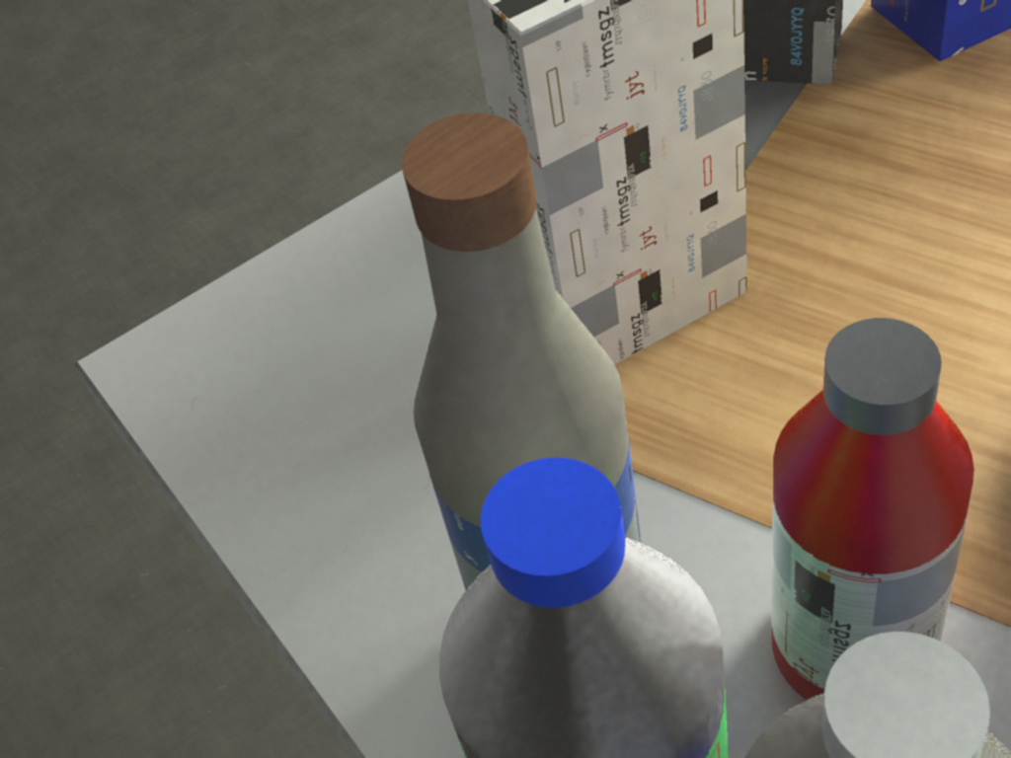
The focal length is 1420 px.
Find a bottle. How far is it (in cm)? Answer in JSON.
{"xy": [580, 633], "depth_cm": 31.0}
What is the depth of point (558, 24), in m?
0.450
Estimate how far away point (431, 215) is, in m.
0.330
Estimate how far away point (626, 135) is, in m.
0.499
